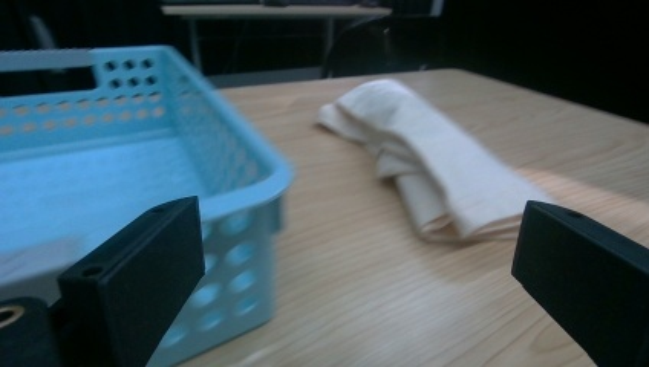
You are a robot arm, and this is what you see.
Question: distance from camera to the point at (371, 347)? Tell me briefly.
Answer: From the lens, the point at (371, 347) is about 153 millimeters away.

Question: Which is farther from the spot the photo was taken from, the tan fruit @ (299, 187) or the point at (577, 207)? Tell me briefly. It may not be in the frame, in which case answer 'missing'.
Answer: missing

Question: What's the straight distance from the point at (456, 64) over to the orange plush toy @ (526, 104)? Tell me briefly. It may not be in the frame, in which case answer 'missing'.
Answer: missing

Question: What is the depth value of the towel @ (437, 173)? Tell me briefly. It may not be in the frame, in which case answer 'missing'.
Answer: Measured from the camera, the towel @ (437, 173) is 219 millimeters away.

